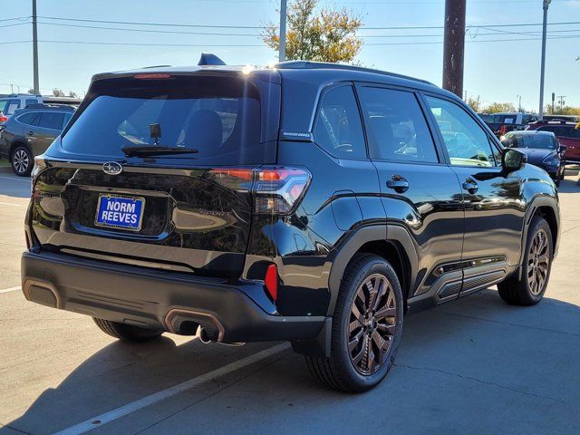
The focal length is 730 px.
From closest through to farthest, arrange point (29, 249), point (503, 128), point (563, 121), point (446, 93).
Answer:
point (29, 249) < point (446, 93) < point (563, 121) < point (503, 128)

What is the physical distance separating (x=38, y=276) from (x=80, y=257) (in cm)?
28

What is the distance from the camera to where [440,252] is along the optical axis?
4930mm

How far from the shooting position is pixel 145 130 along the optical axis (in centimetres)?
403

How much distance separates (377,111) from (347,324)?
4.59ft

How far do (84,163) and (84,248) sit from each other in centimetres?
47

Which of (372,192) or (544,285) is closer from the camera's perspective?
(372,192)

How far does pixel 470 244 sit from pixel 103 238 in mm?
2678

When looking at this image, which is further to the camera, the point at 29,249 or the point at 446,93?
the point at 446,93

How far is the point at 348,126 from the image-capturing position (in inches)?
170

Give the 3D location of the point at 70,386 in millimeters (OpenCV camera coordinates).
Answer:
(-1277, 982, 4266)

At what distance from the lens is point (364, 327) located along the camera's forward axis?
4.27m

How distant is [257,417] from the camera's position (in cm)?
389

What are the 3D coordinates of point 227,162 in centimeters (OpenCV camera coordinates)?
(-31, -27, 367)

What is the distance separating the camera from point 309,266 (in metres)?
3.74

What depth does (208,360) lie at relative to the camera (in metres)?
4.82

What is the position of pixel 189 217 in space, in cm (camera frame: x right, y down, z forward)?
(-50, 0, 370)

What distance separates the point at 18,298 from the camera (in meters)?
6.20

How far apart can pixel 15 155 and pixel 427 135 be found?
48.7ft

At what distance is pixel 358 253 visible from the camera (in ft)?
13.8

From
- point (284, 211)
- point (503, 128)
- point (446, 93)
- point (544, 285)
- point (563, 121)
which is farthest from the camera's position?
point (503, 128)

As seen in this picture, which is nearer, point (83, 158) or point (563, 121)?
point (83, 158)

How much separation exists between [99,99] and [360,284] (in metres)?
1.89
